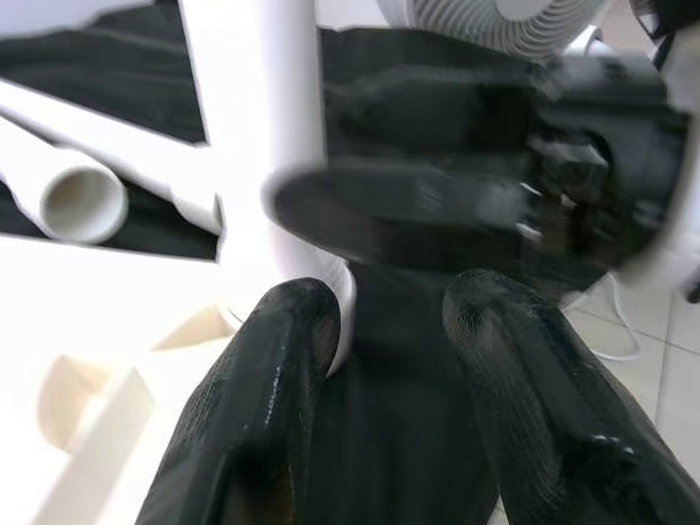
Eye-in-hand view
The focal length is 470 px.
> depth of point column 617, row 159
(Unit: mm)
~108 millimeters
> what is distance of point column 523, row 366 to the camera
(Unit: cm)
~6.6 centimeters
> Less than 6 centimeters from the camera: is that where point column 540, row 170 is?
Nope
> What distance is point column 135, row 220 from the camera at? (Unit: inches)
~11.1 inches
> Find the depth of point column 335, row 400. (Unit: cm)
~20.6 centimeters
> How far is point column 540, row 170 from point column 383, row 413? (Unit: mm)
~129 millimeters
